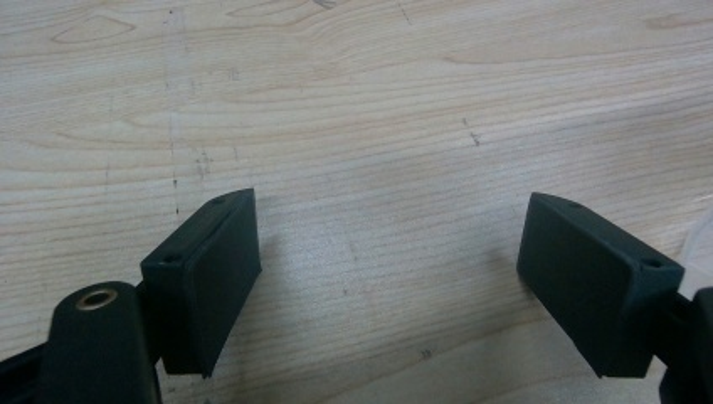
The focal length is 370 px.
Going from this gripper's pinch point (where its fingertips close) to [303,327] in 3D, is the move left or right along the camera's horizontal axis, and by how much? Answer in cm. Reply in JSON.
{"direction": "left", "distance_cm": 2.4}

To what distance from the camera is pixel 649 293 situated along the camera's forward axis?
0.204ft

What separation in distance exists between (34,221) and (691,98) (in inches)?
9.02

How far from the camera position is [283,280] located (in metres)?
0.10

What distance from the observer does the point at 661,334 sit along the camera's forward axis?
0.205 feet

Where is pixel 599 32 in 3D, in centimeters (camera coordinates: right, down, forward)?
(10.1, -7.1, 15.1)

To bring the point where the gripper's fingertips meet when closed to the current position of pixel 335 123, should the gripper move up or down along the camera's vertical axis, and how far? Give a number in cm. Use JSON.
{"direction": "up", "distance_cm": 3.5}

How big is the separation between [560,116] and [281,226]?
0.10m

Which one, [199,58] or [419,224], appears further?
[199,58]

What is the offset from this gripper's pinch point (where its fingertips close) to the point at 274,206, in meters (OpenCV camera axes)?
(-0.035, -0.006, 0.000)

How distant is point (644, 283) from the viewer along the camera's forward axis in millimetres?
62

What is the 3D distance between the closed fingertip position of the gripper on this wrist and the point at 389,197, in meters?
0.009

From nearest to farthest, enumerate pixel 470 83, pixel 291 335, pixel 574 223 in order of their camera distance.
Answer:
pixel 574 223 < pixel 291 335 < pixel 470 83

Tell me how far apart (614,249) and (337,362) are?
0.221ft

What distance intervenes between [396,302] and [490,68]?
0.10 metres

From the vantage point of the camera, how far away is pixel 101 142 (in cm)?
12.4

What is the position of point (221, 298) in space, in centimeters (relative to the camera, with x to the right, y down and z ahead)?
(-2.7, 1.9, 7.2)

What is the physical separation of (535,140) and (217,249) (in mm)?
109

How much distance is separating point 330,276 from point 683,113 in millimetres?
140

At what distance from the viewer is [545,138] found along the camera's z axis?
12.6 cm

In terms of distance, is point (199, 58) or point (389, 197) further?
point (199, 58)

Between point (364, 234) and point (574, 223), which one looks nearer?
point (574, 223)

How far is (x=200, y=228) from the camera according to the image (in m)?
0.07

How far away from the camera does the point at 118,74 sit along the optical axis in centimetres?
13.8

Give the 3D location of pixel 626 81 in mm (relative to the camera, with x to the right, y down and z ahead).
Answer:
(103, -46, 139)

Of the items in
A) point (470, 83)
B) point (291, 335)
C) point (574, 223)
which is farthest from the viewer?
point (470, 83)

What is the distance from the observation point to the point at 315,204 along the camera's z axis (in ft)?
0.38
